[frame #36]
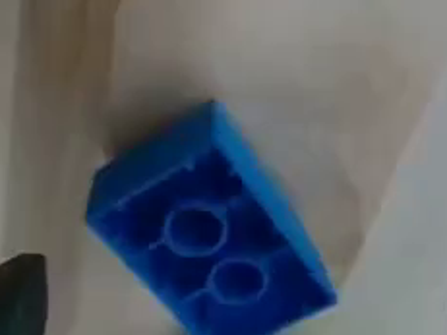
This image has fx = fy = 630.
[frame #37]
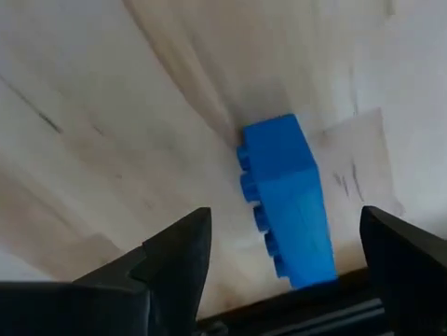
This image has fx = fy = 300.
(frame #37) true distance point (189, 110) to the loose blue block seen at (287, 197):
4.9 centimeters
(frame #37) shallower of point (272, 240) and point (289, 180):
Point (289, 180)
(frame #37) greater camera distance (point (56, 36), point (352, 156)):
Point (352, 156)
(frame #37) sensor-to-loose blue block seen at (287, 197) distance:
10.1 centimeters
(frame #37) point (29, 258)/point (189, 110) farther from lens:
Point (29, 258)
